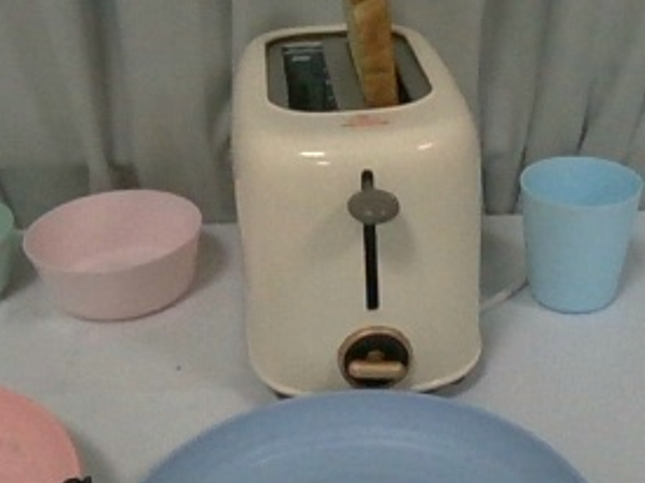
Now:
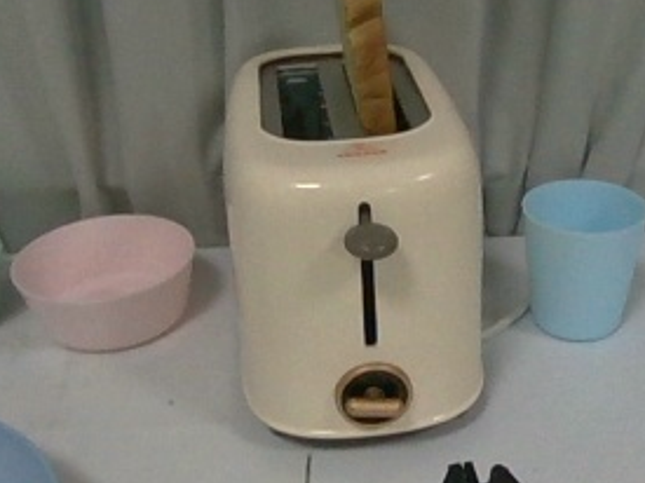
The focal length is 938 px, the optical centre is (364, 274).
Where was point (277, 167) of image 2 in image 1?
[283, 137]
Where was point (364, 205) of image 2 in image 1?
[367, 172]
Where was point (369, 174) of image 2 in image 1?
[372, 143]
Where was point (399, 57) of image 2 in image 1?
[402, 35]
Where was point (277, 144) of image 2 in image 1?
[284, 115]
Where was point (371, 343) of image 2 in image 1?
[373, 307]
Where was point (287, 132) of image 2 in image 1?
[293, 104]
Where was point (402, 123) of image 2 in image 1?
[404, 96]
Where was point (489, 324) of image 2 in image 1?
[487, 296]
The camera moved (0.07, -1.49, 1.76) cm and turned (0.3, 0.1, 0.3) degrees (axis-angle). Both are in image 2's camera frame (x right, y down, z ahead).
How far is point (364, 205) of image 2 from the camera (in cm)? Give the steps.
In image 1: (367, 172)
Lens distortion: small
With the camera's turn undone = (367, 172) rotated by (-0.3, -0.1, -0.3) degrees = (365, 177)
Shift in y = 177 − 205 = -28 px
Pixels from centre = 177 − 274 = -97 px
Depth = (focal length × move down − pixels from centre × move ahead) ÷ shift = (938 × (-1.49) − (-97) × 1.76) ÷ (-28) = (-1397.62 − (-170.72)) ÷ (-28) = -1226.9 ÷ (-28) = 43.8 cm
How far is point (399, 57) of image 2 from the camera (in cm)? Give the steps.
In image 1: (402, 35)
Lens distortion: small
With the camera's turn undone = (402, 35) rotated by (-0.3, -0.1, -0.3) degrees = (399, 40)
Shift in y = 40 − 57 = -17 px
Pixels from centre = 40 − 274 = -234 px
Depth = (focal length × move down − pixels from centre × move ahead) ÷ shift = (938 × (-1.49) − (-234) × 1.76) ÷ (-17) = (-1397.62 − (-411.84)) ÷ (-17) = -985.78 ÷ (-17) = 58.0 cm
